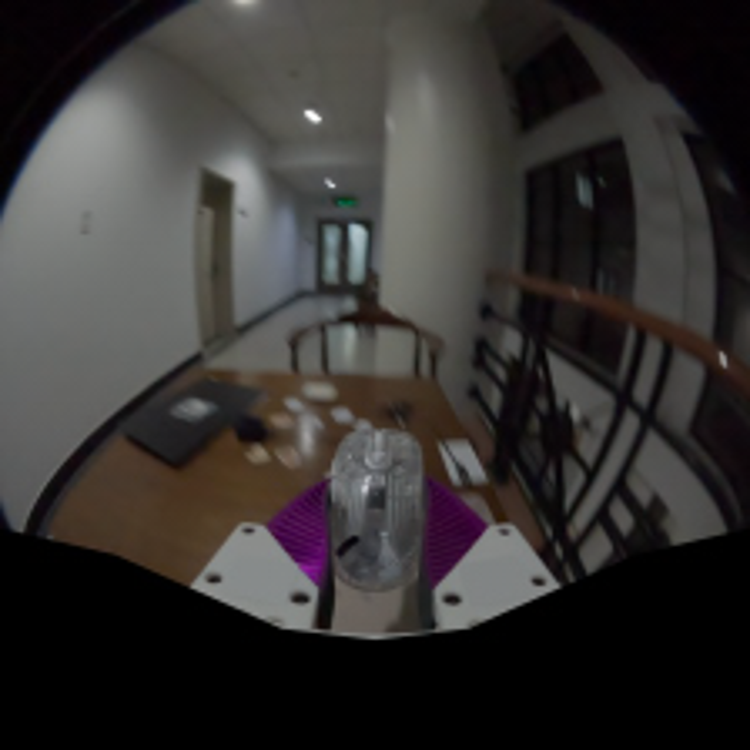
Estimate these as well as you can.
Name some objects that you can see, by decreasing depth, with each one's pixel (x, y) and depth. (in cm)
- wooden chair: [376, 316]; 142.9 cm
- small white card: [343, 416]; 59.2 cm
- small white card: [309, 420]; 57.2 cm
- small white card: [282, 420]; 56.3 cm
- small white card: [460, 446]; 50.4 cm
- black laptop: [172, 430]; 46.1 cm
- small white card: [289, 457]; 45.8 cm
- small white card: [256, 453]; 45.6 cm

